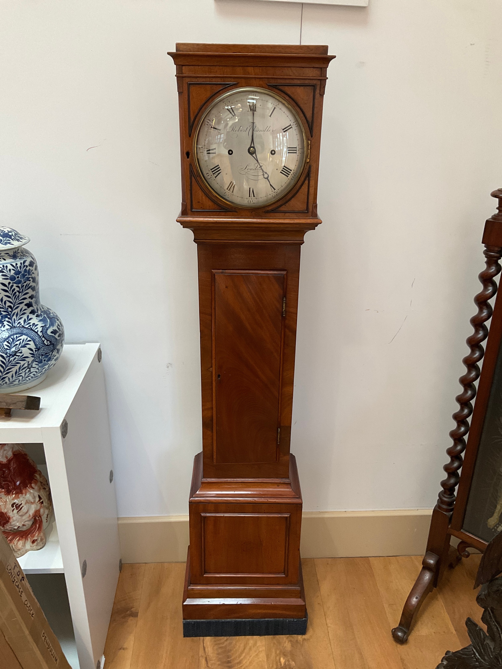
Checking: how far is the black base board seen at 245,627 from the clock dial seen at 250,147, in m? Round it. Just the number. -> 1.5
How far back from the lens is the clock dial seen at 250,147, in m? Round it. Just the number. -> 2.0
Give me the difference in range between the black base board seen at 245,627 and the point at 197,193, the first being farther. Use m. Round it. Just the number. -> 0.5
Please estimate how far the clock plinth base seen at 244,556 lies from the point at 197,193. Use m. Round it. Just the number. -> 1.2
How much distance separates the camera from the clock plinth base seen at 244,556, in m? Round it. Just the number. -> 2.4
